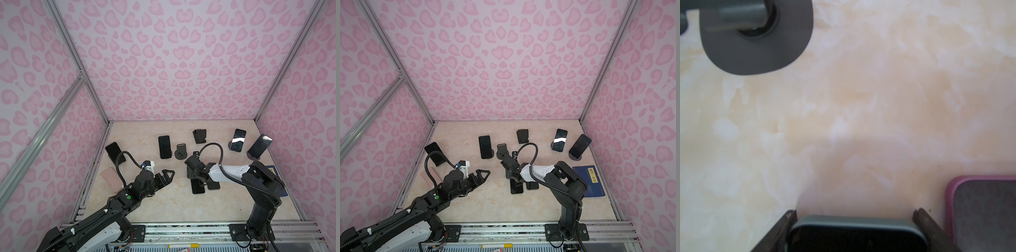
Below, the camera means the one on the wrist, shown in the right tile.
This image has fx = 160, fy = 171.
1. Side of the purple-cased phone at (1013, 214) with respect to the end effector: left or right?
Right.
